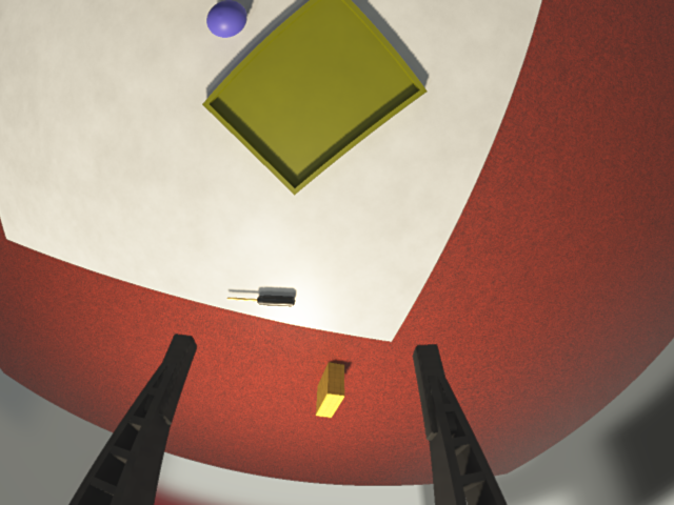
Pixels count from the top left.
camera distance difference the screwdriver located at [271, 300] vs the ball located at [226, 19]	23.2 cm
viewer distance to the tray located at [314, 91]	30.5 cm
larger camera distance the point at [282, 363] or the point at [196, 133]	the point at [282, 363]
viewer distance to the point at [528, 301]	151.8 cm
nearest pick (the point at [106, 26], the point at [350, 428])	the point at [106, 26]
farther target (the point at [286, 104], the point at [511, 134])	the point at [511, 134]
